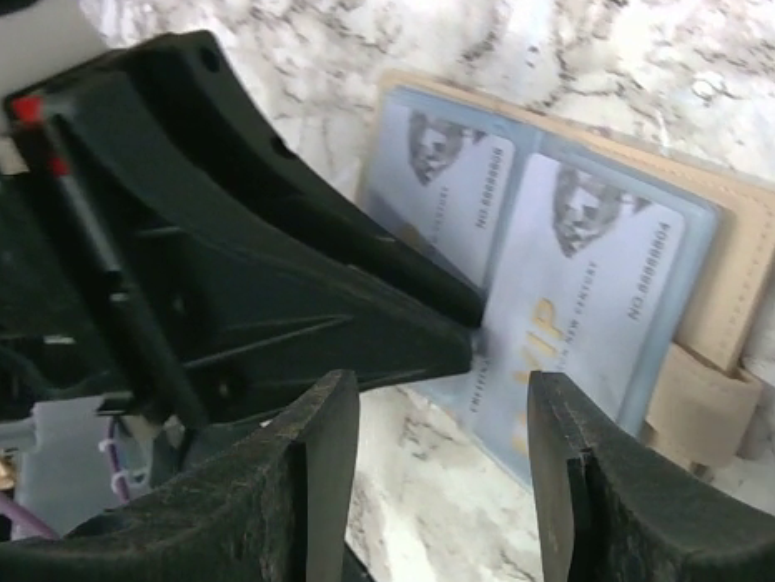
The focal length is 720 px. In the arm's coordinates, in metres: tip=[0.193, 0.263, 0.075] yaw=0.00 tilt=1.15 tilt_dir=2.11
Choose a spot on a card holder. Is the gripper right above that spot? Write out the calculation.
Card holder: pixel (704, 391)
Spot straight below the gripper: (603, 369)
Error right in the image ≈ 0.026 m
Error up in the image ≈ -0.004 m
Image right, in the arm's axes = (cos(yaw), sin(yaw)) = (cos(0.00), sin(0.00)) = (1.000, 0.000)
Image up, in the arm's axes = (-sin(yaw), cos(yaw)) = (0.000, 1.000)
Move = error right × image right + error up × image up = 0.026 × (1.000, 0.000) + (-0.004) × (0.000, 1.000) = (0.026, -0.004) m
Goal = tip + move = (0.193, 0.263) + (0.026, -0.004) = (0.219, 0.259) m
Distance to move = √(0.026² + (-0.004)²) = 0.026 m
Lined up (within 0.02 m)? 0.026 ≥ 0.02, so no
